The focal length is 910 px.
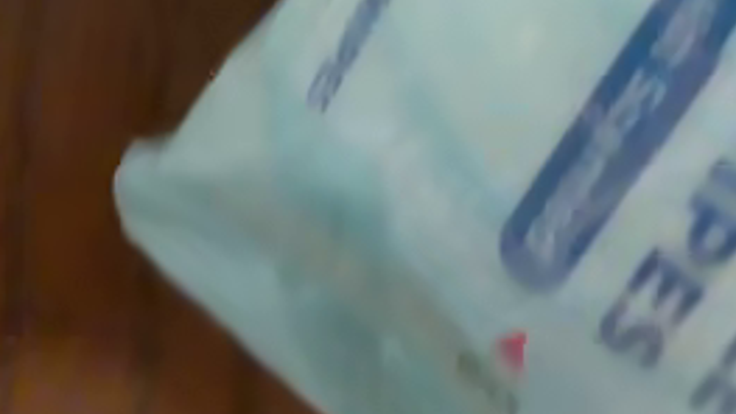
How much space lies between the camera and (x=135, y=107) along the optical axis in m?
0.091

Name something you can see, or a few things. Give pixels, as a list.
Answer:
- wipes pack [726,104]

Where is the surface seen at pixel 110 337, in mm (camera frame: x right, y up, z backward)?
(-28, -14, -100)

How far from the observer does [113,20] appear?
0.290 ft

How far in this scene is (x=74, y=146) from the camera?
93 millimetres

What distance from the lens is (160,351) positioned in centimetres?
10.0

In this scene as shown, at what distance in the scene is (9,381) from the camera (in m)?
0.102

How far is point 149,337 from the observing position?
9.9 cm

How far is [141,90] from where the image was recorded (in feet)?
0.297

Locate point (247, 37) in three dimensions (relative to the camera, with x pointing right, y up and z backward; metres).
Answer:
(-0.011, 0.016, -0.086)

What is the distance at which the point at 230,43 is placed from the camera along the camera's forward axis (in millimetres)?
89
